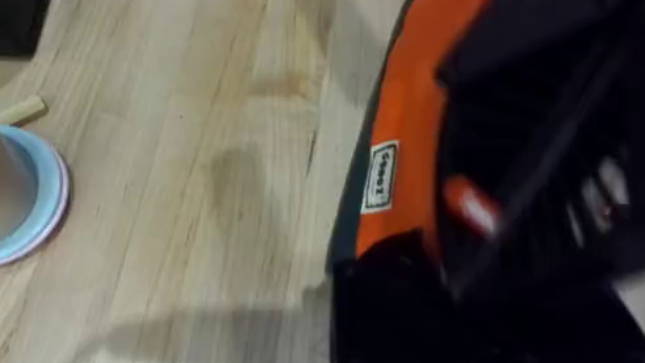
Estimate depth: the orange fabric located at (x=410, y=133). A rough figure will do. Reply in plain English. The z-distance from the camera to the orange fabric located at (x=410, y=133) is 20 cm.
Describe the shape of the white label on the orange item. The white label is rectangular.
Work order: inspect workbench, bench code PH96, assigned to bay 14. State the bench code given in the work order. The bench code is PH96.
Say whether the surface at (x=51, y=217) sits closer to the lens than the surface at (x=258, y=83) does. Yes
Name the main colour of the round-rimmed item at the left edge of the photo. Light blue
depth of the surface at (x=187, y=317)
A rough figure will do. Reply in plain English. The distance from the camera to the surface at (x=187, y=317) is 25 cm.
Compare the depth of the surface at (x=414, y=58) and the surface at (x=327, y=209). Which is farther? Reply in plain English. Of the surface at (x=414, y=58) and the surface at (x=327, y=209), the more distant from the viewpoint is the surface at (x=327, y=209).
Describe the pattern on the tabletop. The tabletop has a streaky wood grain pattern.
